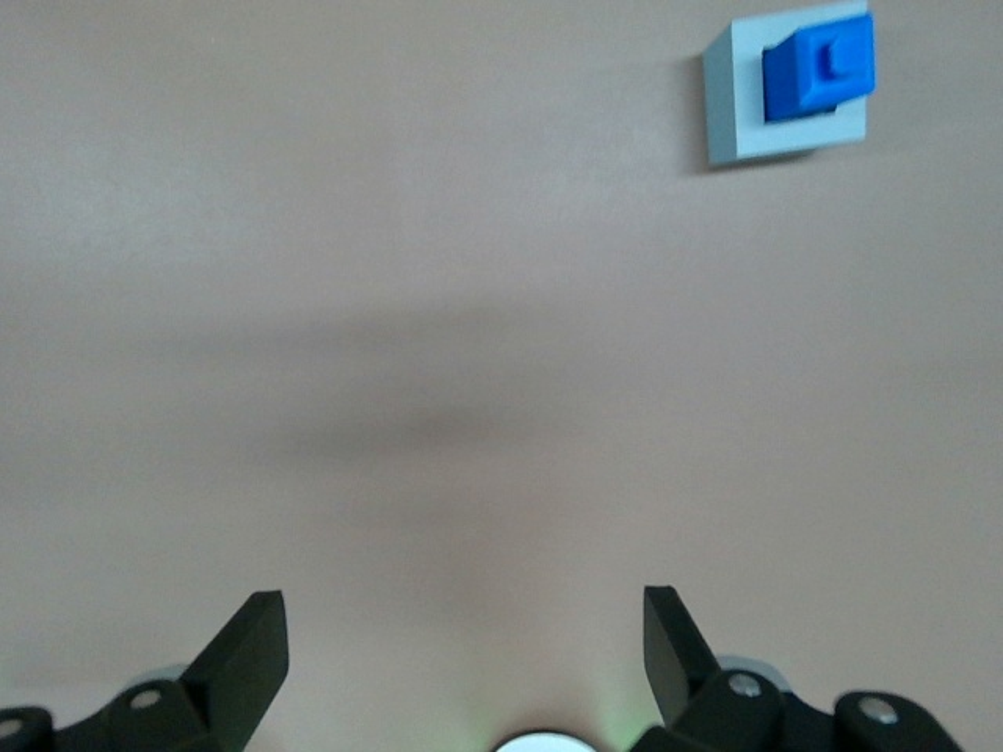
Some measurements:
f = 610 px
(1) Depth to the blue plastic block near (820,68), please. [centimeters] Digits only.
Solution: 38.7
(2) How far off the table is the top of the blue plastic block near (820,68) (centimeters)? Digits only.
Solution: 12.3
